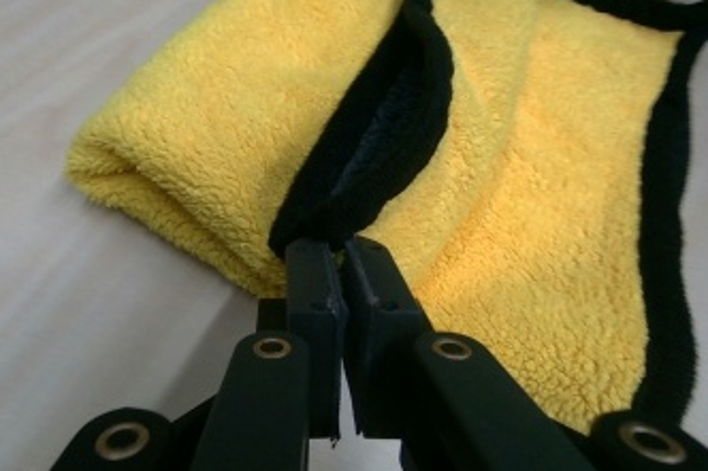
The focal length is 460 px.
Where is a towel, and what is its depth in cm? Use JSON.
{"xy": [483, 167], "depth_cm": 12.5}
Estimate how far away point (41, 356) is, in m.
0.110
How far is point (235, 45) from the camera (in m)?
0.134
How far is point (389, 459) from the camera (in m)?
0.112
